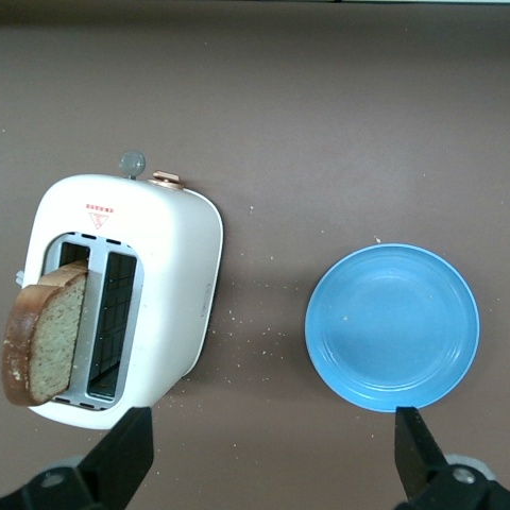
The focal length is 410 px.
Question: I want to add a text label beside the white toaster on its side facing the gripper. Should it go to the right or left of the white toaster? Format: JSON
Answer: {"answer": "right"}

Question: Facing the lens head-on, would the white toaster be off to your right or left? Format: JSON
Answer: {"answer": "right"}

